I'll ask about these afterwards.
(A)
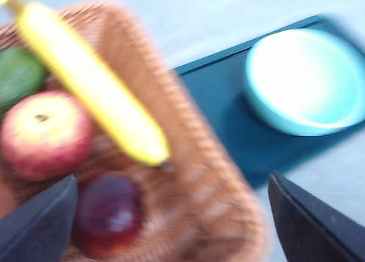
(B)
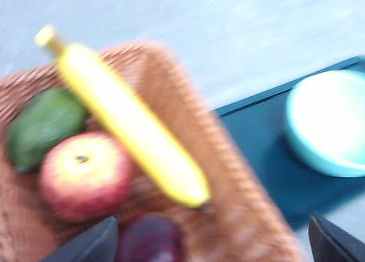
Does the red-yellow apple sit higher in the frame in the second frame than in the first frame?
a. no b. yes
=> a
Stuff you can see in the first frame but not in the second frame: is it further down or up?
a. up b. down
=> b
